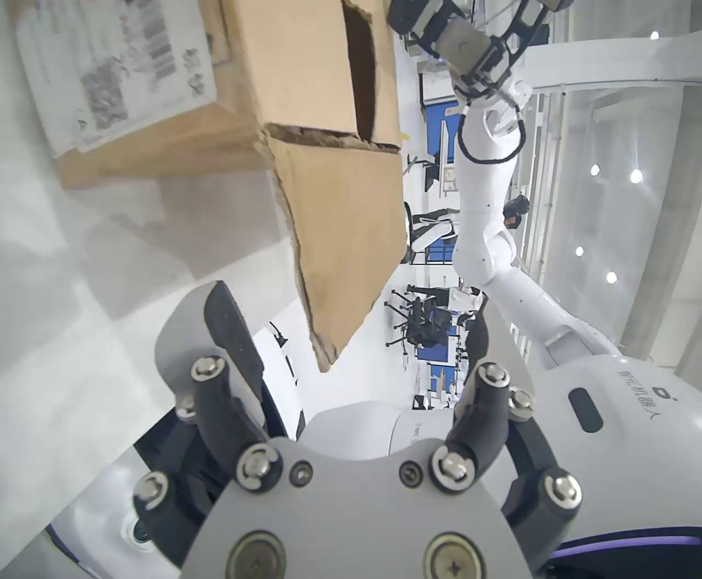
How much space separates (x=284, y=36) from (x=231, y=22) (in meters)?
0.026

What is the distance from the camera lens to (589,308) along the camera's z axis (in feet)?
17.076

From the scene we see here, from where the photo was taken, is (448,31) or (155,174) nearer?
(155,174)

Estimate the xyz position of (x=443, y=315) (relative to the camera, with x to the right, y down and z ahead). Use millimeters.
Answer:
(1252, 366, 3743)

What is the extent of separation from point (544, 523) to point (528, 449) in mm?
19

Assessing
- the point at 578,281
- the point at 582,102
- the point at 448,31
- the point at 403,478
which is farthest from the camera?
the point at 578,281

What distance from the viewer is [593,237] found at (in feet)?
16.117

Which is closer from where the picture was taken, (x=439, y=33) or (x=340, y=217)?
(x=340, y=217)

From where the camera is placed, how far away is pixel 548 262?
559.6cm

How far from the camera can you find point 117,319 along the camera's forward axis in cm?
18.3

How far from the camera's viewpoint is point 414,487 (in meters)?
0.058

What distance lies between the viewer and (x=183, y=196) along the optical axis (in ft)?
0.758

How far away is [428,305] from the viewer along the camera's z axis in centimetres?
373.4

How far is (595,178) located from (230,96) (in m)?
6.700

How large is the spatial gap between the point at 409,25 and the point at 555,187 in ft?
20.544

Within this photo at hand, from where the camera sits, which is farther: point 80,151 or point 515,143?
point 515,143

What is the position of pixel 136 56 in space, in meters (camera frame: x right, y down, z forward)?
(-0.090, -0.095, 0.097)

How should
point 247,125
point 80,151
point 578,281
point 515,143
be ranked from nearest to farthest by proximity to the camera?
point 247,125 → point 80,151 → point 515,143 → point 578,281

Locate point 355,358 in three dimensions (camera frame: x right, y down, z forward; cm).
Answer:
(0.3, 70.5, 270.6)

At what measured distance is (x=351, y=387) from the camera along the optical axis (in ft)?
8.560

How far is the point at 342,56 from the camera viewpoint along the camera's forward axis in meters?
0.143

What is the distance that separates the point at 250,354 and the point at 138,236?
174mm

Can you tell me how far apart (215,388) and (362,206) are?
0.161 metres
